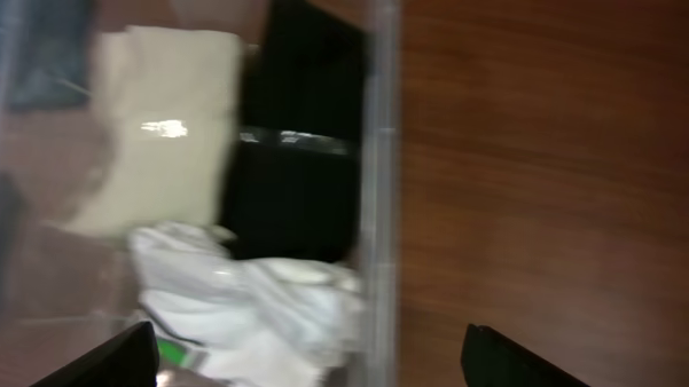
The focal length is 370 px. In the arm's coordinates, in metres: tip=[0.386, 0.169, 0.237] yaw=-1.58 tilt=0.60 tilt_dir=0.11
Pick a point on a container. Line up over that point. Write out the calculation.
Container: at (45, 285)
Spot straight below the gripper: (338, 294)
Error right in the image ≈ -0.297 m
Error up in the image ≈ -0.004 m
Image right, in the arm's axes = (cos(yaw), sin(yaw)) = (cos(-1.58), sin(-1.58)) = (-0.009, -1.000)
Image up, in the arm's axes = (-sin(yaw), cos(yaw)) = (1.000, -0.009)
Move = error right · image right + error up · image up = -0.297 · (-0.009, -1.000) + (-0.004) · (1.000, -0.009) = (-0.001, 0.297) m
Goal = tip + move = (0.386, 0.169) + (-0.001, 0.297) = (0.385, 0.466) m
Distance to move = √((-0.001)² + 0.297²) = 0.297 m
Lined up before the move (within 0.02 m)? 0.297 ≥ 0.02, so no
